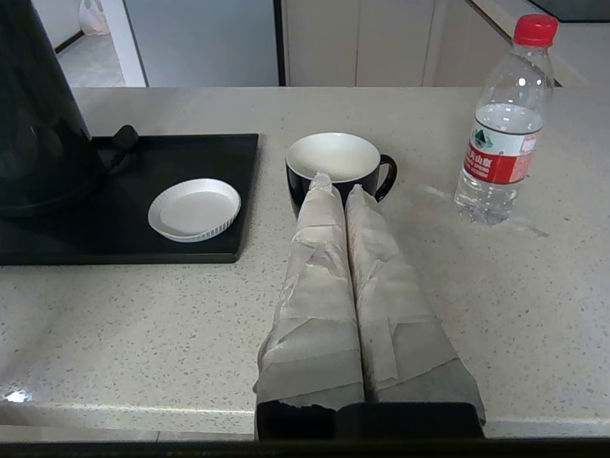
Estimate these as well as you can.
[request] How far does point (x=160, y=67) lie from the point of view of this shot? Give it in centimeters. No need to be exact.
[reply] 193 cm.
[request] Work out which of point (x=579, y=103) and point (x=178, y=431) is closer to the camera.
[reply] Point (x=178, y=431).
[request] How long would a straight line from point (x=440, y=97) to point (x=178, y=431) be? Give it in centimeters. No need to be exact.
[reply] 60 cm.
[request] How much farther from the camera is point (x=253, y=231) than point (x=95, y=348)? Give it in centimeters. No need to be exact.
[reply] 10 cm.
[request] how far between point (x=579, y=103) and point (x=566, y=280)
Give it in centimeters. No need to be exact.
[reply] 40 cm.
